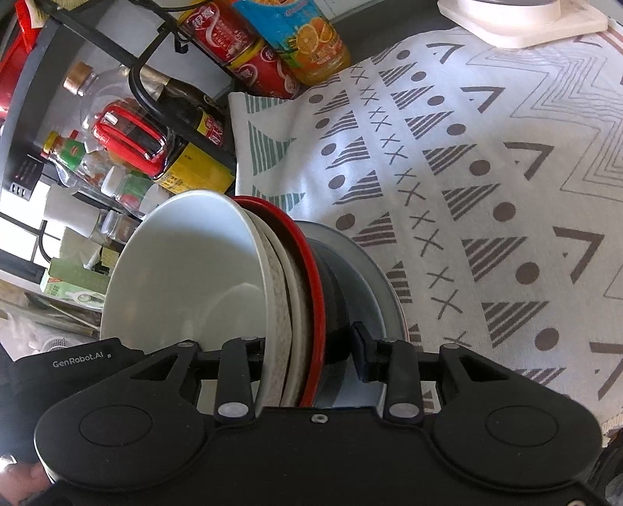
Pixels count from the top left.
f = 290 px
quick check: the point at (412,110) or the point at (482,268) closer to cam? the point at (482,268)
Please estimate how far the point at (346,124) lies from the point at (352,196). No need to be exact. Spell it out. ninety-one millimetres
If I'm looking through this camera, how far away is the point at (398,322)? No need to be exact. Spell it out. one hundred forty-one millimetres
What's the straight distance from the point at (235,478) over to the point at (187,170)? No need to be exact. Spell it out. two hundred ninety millimetres
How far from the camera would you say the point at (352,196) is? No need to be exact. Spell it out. two hundred forty-three millimetres
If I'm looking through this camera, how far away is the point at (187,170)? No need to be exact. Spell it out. two hundred sixty-eight millimetres
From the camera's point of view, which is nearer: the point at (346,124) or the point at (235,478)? the point at (235,478)
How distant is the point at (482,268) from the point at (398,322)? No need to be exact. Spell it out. seventy-eight millimetres
